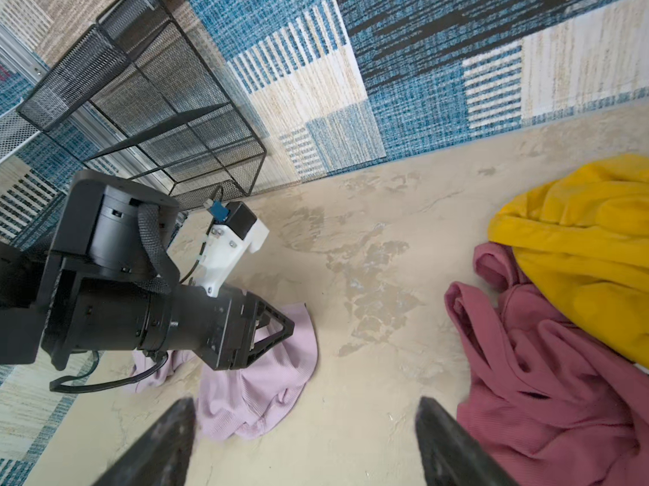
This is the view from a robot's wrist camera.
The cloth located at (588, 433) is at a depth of 7.6 inches.
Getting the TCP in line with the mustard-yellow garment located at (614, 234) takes 9.1 inches to the right and 0.1 inches up.
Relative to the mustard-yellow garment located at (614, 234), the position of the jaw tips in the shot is lower.
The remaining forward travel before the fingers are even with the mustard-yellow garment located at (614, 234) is 5.2 inches.
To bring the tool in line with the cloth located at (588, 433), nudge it right.
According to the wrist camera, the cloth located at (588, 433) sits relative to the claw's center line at 4.0 inches down.
